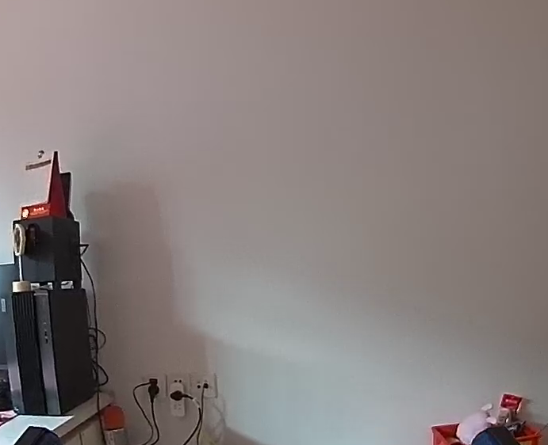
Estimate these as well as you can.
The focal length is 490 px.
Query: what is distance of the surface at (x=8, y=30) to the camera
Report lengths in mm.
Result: 1731 millimetres
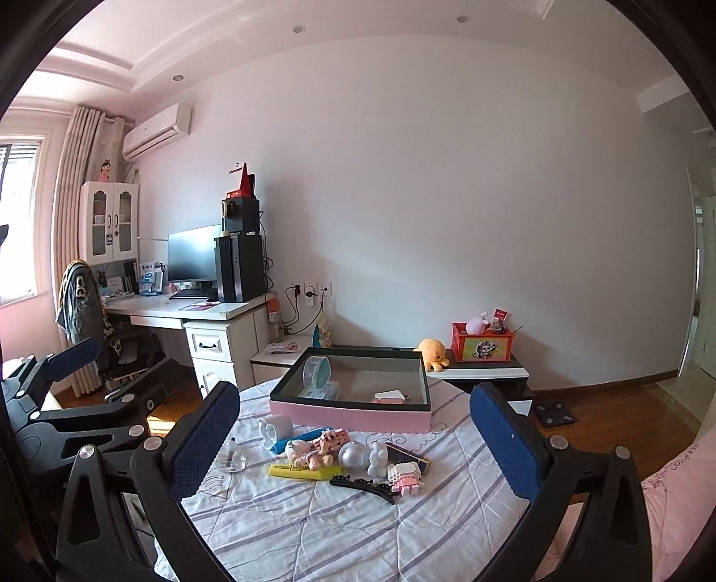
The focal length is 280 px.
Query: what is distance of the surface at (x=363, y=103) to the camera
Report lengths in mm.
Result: 1352 millimetres
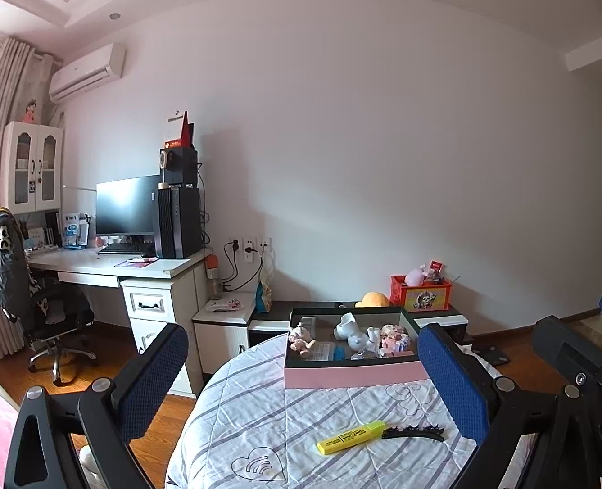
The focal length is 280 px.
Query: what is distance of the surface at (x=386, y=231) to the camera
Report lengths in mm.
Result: 1559 millimetres
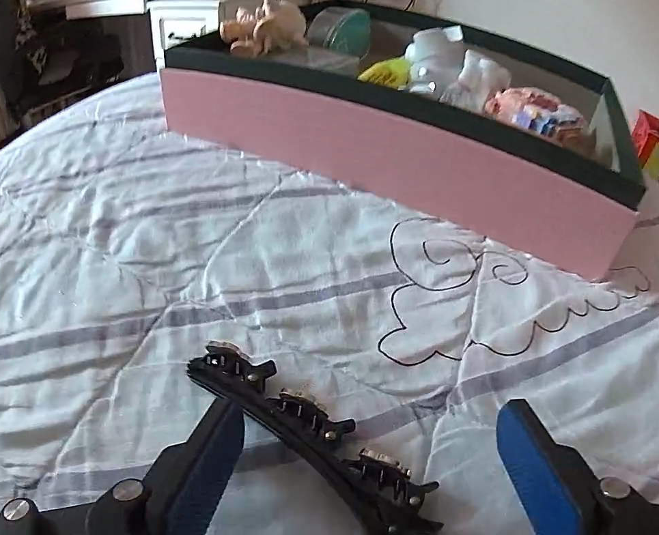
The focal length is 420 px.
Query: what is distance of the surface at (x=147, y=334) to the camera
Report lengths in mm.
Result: 142 millimetres
